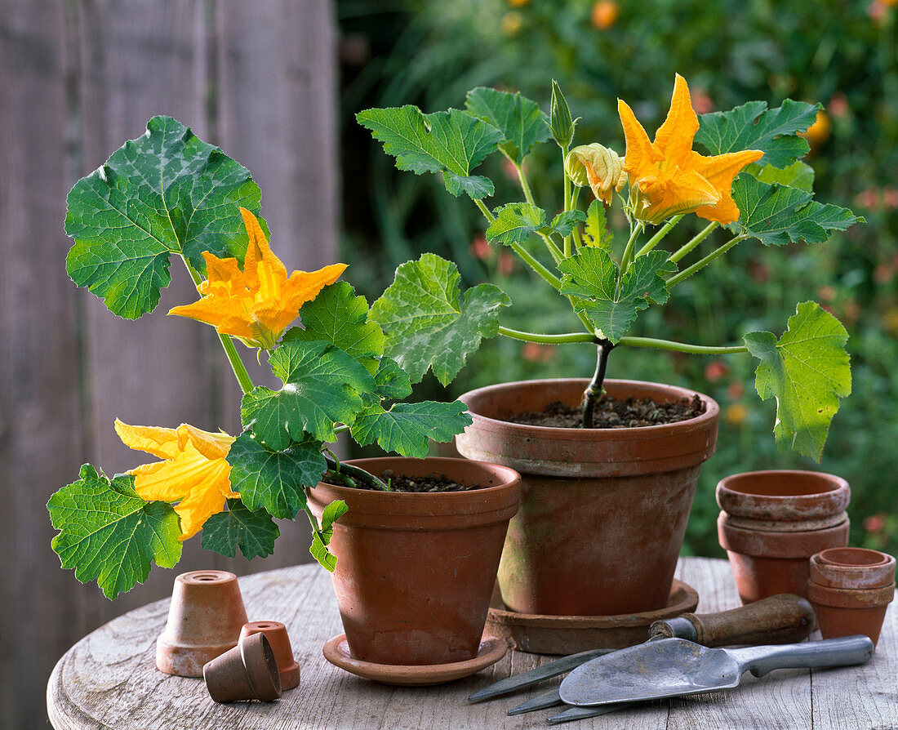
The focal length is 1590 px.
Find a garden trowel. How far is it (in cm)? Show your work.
Pixel: (697, 668)
Edges: (562, 684), (872, 647)
Size in the image = √((872 - 562)² + (684 - 647)²) = 312 px
Physical size ≈ 26.4 cm
Depth = focal length × physical size / size in the image = 1590 × 26.4 / 312 = 134.5 cm
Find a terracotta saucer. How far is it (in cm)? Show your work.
Pixel: (582, 625)
Edges: (491, 634), (697, 605)
Size in the image = √((697 - 491)² + (634 - 605)²) = 208 px
Physical size ≈ 18.9 cm
Depth = focal length × physical size / size in the image = 1590 × 18.9 / 208 = 144.5 cm
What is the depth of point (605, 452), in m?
1.403
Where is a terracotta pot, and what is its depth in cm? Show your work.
Pixel: (591, 497)
Edges: (549, 380), (630, 612)
Size in the image = √((630 - 549)² + (612 - 380)²) = 246 px
Physical size ≈ 22.2 cm
Depth = focal length × physical size / size in the image = 1590 × 22.2 / 246 = 143.5 cm
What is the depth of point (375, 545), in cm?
133.7
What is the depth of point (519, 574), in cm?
147.3
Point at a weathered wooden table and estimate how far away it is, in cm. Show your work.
Pixel: (355, 702)
Edges: (53, 670), (895, 690)
Size in the image = √((895 - 53)² + (690 - 670)²) = 842 px
Physical size ≈ 71.7 cm
Depth = focal length × physical size / size in the image = 1590 × 71.7 / 842 = 135.4 cm
